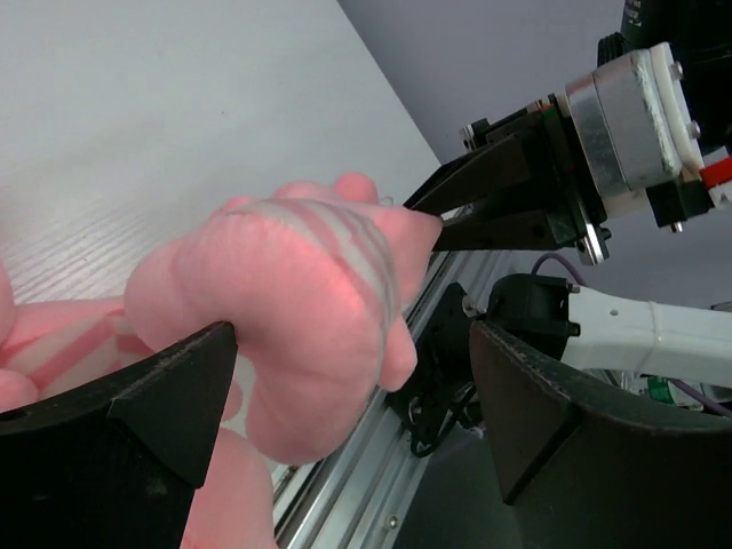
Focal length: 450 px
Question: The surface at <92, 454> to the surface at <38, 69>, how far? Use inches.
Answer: 13 inches

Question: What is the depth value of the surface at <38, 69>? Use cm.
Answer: 29 centimeters

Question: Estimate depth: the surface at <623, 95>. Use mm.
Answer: 138 millimeters

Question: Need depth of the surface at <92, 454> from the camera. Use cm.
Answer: 7 centimeters

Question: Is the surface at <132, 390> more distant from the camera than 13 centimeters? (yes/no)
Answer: no

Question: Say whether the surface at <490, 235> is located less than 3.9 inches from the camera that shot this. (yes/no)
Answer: no

